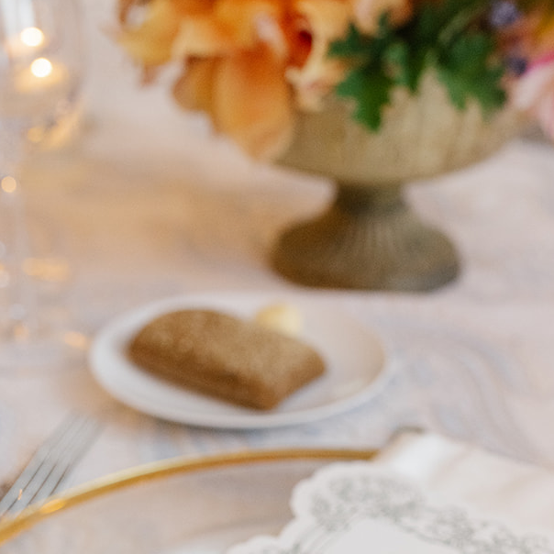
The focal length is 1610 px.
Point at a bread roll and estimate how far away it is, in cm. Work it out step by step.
Position in the image: (226, 358)
Edges: (131, 340), (321, 375)
Span in pixels = √((321 − 131)² + (375 − 340)²) = 193 px
Physical span ≈ 8.5 cm
Depth = focal length × physical span / span in pixels = 1610 × 8.5 / 193 = 70.9 cm
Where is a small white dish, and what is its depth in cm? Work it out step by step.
Position in the image: (209, 412)
Edges: (89, 365), (388, 365)
Span in pixels = 388 − 89 = 299 px
Physical span ≈ 13.6 cm
Depth = focal length × physical span / span in pixels = 1610 × 13.6 / 299 = 73.2 cm
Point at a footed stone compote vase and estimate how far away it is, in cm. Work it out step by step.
Position in the image: (378, 189)
Edges: (304, 282), (469, 104)
Span in pixels = √((469 − 304)² + (282 − 104)²) = 243 px
Physical span ≈ 12.2 cm
Depth = focal length × physical span / span in pixels = 1610 × 12.2 / 243 = 80.8 cm
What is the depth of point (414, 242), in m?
0.848
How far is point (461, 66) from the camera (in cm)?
74.4
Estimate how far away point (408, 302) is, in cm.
83.0
